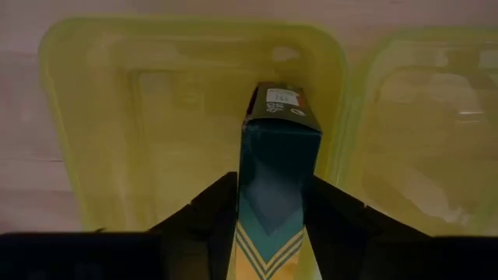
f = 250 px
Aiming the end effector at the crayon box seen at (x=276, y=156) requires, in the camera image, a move up.
